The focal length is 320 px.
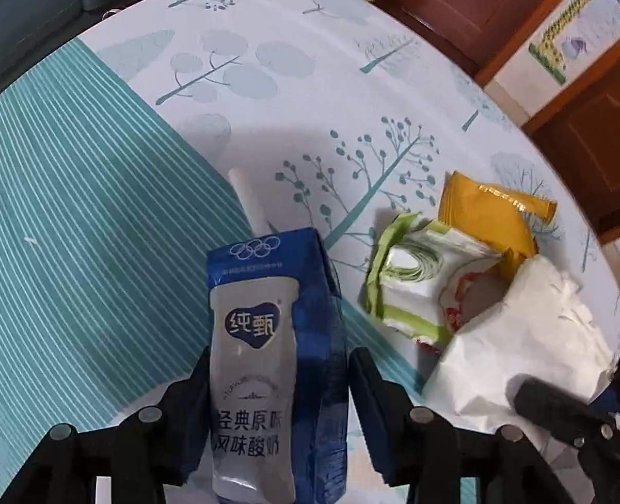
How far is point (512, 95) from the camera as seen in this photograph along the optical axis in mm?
1331

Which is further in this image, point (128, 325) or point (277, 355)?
point (128, 325)

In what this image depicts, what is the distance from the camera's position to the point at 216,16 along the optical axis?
19.1 centimetres

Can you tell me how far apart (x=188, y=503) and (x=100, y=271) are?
0.116m

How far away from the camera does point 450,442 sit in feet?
0.207

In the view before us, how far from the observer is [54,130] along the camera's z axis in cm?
13.7

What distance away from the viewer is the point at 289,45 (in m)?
0.194

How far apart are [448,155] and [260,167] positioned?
127 mm

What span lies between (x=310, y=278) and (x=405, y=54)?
9.04 inches

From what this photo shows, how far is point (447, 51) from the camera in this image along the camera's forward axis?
4.739 feet

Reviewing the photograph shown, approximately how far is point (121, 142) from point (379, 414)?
174 mm

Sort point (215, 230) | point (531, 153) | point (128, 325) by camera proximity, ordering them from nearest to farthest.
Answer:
point (128, 325), point (215, 230), point (531, 153)

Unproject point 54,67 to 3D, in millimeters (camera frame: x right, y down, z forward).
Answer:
(-183, -141, 149)

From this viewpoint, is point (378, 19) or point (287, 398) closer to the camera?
point (287, 398)

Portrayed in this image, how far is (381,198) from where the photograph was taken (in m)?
0.171

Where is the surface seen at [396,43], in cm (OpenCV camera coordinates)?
(7.7, -18.0, 22.7)

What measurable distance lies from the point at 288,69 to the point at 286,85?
17 mm

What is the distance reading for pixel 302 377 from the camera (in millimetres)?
87

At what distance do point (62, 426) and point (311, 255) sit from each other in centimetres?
9.2

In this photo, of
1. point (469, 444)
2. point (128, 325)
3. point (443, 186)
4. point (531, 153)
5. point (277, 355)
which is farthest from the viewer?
point (531, 153)

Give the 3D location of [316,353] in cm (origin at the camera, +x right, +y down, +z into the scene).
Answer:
(0.2, 3.0, 9.1)

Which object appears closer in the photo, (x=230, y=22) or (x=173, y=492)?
(x=173, y=492)

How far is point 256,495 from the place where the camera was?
7.5 centimetres
